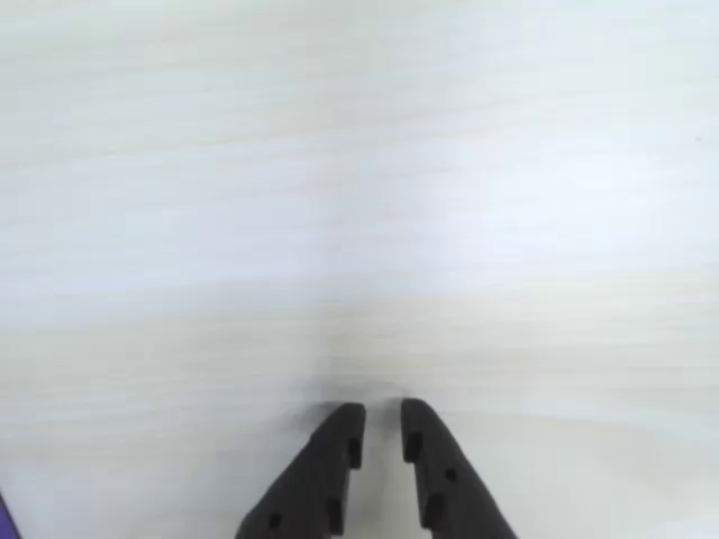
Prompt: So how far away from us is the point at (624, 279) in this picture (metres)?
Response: 0.124 metres

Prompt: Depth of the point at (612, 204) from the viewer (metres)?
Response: 0.123 metres

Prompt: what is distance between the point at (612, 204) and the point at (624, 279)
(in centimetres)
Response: 2.4 centimetres

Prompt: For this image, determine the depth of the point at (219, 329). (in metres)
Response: 0.134 metres

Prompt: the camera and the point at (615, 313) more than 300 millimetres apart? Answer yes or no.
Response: no

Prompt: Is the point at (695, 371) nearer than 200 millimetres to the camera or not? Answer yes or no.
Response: yes

